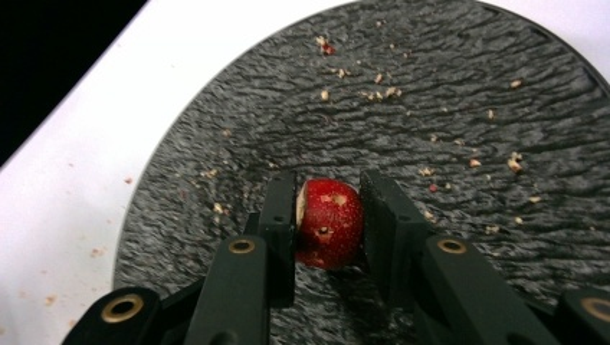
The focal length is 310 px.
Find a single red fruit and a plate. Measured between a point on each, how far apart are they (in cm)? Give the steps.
Single red fruit: pixel (330, 222), depth ≈ 8.8 cm
Plate: pixel (373, 91), depth ≈ 14.6 cm
Difference across the image ≈ 5.7 cm
Depth difference = 14.6 − 8.8 = 5.8 cm
Straight-line distance = √(difference across the image² + depth difference²) = √(5.7² + 5.8²) = 8.1 cm
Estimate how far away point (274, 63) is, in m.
0.183
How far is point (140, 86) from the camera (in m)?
0.304
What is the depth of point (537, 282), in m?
0.081
